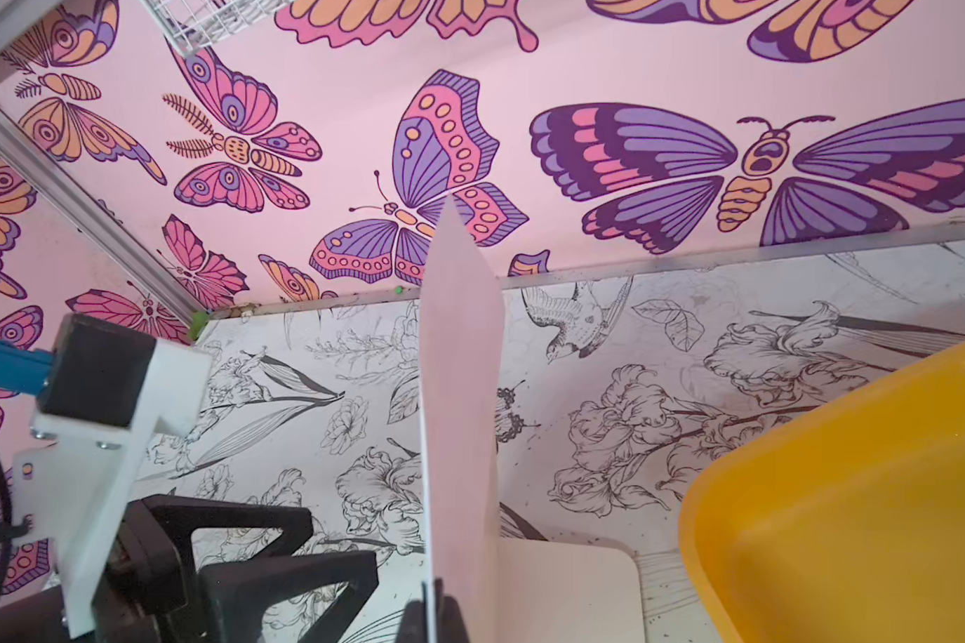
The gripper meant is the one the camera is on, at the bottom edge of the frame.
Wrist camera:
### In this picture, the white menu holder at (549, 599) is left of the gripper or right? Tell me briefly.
Right for the white menu holder.

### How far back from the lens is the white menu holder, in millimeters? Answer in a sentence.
That's 307 mm.

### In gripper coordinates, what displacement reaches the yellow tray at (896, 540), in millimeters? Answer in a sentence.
The TCP reaches the yellow tray at (896, 540) after a tool-frame translation of 264 mm right, 118 mm down and 136 mm forward.

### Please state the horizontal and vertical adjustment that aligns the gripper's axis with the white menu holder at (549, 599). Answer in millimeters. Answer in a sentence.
The gripper should go 78 mm right and 180 mm down.

